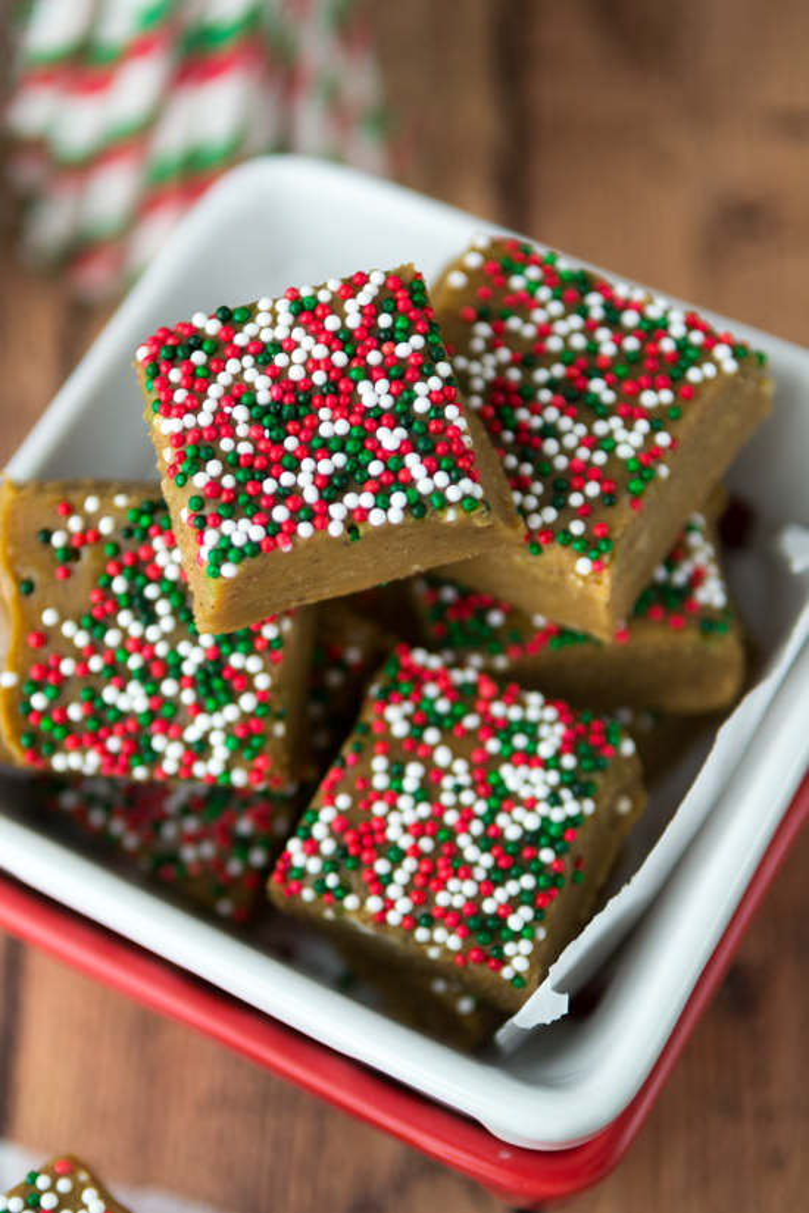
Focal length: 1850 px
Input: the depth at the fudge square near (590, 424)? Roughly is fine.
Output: Roughly 195 mm.
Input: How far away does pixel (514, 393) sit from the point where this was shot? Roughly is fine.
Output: Roughly 196 mm.
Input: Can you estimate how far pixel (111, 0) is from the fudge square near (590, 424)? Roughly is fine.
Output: Roughly 93 mm.
